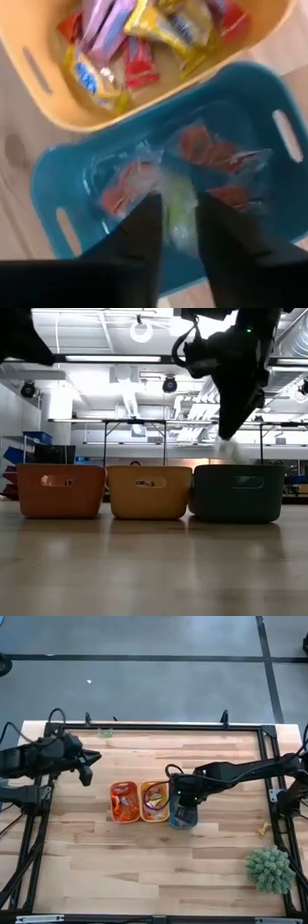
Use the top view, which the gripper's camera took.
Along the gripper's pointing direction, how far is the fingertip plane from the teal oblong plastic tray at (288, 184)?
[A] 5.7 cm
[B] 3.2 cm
A
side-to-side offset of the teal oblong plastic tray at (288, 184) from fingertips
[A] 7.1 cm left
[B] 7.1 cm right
B
